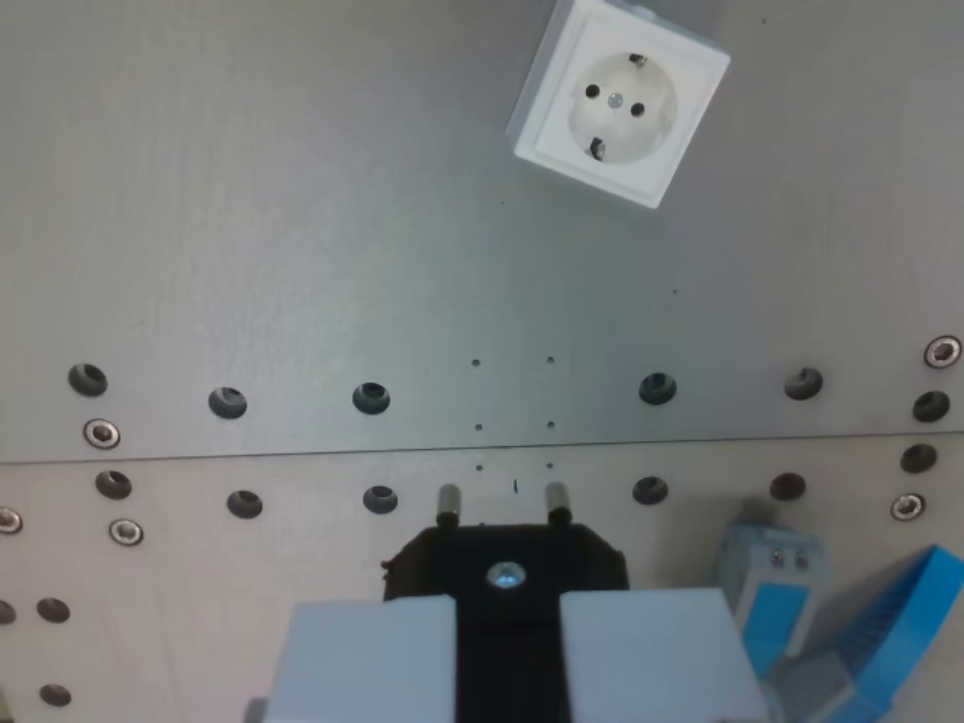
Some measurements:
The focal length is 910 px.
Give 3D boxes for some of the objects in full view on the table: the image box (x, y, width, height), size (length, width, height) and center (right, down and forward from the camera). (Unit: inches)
- gray and blue block: [717, 524, 111, 154], [3.1, 1.7, 1.6], [5.7, 4.6, 18.6] in

